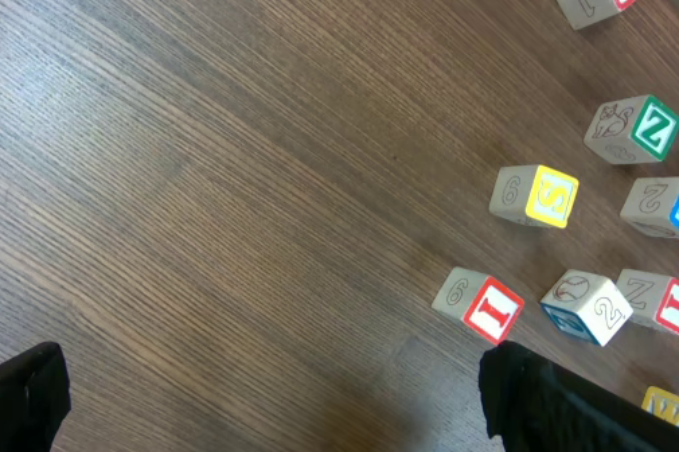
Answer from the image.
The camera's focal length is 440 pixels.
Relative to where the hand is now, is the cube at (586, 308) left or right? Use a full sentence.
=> Relative to the gripper, the cube at (586, 308) is on the right.
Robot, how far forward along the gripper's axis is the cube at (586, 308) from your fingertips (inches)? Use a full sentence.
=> Only counting the approach direction, the cube at (586, 308) is forward of the fingertip plane by 5.2in.
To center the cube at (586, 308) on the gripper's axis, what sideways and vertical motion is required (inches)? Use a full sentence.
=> To line the gripper up with the cube at (586, 308) in its own frame, it should move 7.0in right and 3.5in down.
